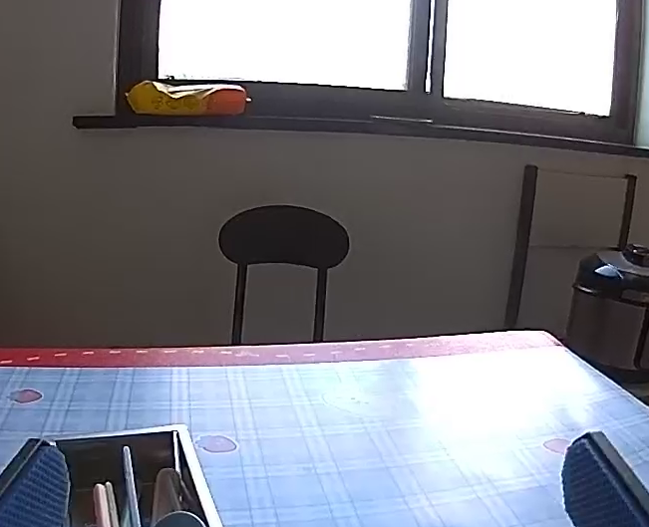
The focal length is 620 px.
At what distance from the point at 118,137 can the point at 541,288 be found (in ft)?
3.607

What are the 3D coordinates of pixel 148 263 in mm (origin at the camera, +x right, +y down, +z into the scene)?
(-377, 0, 1277)

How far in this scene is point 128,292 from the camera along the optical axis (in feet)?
4.200

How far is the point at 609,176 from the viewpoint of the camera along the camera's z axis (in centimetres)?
151.0

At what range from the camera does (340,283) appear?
1402 millimetres

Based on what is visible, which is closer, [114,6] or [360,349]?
[360,349]

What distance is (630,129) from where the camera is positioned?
1.630 metres

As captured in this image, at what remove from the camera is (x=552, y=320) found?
157.4 centimetres

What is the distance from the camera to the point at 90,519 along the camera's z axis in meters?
0.338

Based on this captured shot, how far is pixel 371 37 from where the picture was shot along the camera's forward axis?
4.636 feet

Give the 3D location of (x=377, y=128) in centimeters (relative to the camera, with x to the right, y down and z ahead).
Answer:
(11.6, -29.7, 132.3)

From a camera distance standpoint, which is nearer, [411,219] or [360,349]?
[360,349]

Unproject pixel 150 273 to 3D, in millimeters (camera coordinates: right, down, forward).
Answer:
(-374, 21, 1282)

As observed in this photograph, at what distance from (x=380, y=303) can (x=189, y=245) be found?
1.521 ft

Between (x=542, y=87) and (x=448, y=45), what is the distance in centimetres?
32.1

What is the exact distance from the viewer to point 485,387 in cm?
55.5

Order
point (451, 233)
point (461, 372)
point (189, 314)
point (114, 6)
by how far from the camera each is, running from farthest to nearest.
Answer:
point (451, 233), point (189, 314), point (114, 6), point (461, 372)

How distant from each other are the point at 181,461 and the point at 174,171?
0.961 m

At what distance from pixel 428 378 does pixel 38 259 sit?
96.9cm

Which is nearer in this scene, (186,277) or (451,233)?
(186,277)

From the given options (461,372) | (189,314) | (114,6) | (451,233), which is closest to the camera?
(461,372)

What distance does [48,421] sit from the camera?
1.457ft

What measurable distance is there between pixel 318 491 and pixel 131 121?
0.991 m
